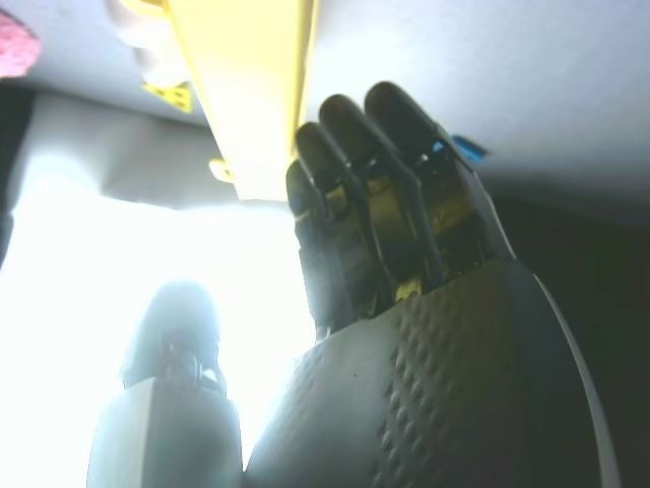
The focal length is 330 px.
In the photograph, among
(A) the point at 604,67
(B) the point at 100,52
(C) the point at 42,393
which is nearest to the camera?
(A) the point at 604,67

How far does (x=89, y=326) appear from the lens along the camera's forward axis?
429mm

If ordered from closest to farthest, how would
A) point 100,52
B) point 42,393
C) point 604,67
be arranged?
point 604,67 → point 100,52 → point 42,393

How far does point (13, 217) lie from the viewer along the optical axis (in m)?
0.42

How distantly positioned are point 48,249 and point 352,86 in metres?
0.44

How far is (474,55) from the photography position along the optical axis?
235 mm

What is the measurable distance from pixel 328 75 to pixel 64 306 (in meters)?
0.43

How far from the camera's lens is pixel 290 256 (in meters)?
0.46

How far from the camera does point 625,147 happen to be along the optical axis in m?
0.29

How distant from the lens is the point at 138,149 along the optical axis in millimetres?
447

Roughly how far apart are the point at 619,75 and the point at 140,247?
518mm

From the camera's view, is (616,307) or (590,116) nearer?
(590,116)

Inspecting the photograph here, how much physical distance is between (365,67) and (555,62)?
14.0cm

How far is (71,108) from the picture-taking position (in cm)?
43.9

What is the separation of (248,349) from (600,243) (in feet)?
1.64

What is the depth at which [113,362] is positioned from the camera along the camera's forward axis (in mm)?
432

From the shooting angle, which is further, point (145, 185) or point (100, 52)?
point (145, 185)

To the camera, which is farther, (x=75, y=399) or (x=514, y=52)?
(x=75, y=399)

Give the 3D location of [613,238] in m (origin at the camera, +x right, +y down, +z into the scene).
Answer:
(0.358, -0.028, 0.446)

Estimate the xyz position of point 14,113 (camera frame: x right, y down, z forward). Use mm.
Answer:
(-453, -199, 440)

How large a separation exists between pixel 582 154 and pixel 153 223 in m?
0.50

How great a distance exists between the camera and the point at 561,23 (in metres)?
0.19

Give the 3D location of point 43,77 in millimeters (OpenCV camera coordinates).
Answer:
(-373, -223, 398)
